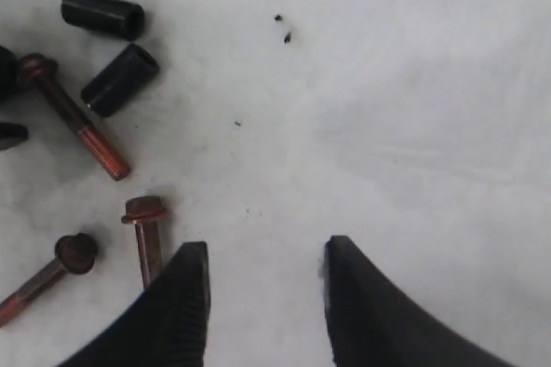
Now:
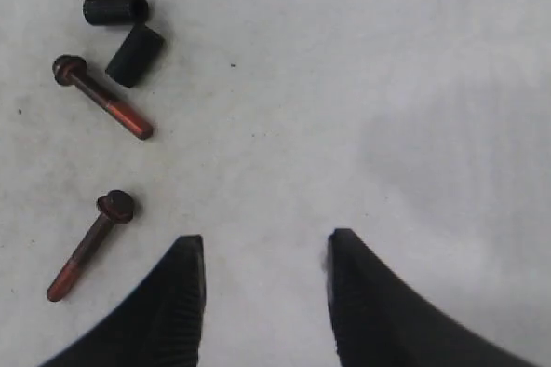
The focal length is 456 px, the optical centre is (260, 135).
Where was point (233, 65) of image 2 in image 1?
[238, 123]
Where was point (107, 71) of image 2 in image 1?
[85, 91]
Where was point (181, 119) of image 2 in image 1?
[166, 168]
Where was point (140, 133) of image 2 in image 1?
[114, 173]
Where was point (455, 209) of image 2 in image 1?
hidden
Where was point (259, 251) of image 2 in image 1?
[231, 334]
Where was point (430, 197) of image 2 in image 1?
hidden
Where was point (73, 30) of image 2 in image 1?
[44, 20]
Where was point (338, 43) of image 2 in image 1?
[362, 136]
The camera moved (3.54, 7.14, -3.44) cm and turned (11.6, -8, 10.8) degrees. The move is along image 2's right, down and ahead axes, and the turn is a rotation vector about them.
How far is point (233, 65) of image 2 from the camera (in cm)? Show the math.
In image 1: (238, 123)
Lens distortion: small
Corrected for the turn = (238, 123) rotated by (-11.6, 8, -10.8) degrees = (309, 214)
Parallax in y = 214 − 65 = 149 px
Pixels from centre = 214 − 135 = 79 px
Depth = (focal length × move down − pixels from centre × move ahead) ÷ parallax = (456 × 7.14 − 79 × (-3.44)) ÷ 149 = (3255.84 − (-271.76)) ÷ 149 = 3527.6 ÷ 149 = 23.7 cm
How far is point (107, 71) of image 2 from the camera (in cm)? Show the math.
In image 1: (85, 91)
Lens distortion: small
Corrected for the turn = (85, 91) rotated by (-11.6, 8, -10.8) degrees = (157, 210)
Parallax in y = 210 − 71 = 139 px
Pixels from centre = 210 − 135 = 75 px
Depth = (focal length × move down − pixels from centre × move ahead) ÷ parallax = (456 × 7.14 − 75 × (-3.44)) ÷ 139 = (3255.84 − (-258)) ÷ 139 = 3513.84 ÷ 139 = 25.3 cm
